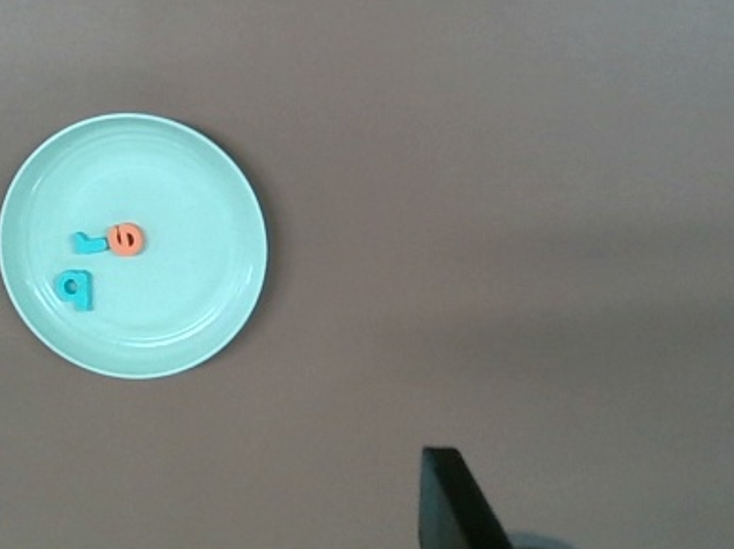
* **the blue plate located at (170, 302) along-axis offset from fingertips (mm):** 391
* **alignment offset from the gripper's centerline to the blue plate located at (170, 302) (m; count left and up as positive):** 0.055, -0.066
